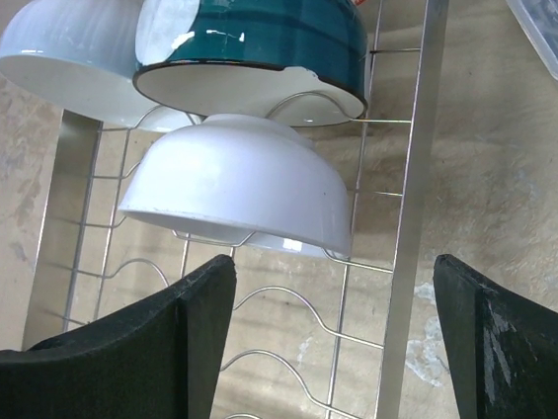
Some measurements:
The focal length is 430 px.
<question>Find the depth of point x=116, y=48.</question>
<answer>23.9 cm.</answer>
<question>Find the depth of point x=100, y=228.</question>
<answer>43.6 cm.</answer>
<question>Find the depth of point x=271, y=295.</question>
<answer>30.8 cm.</answer>
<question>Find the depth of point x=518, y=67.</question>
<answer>22.9 cm.</answer>
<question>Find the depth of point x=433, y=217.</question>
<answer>24.7 cm.</answer>
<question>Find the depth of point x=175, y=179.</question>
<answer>17.7 cm.</answer>
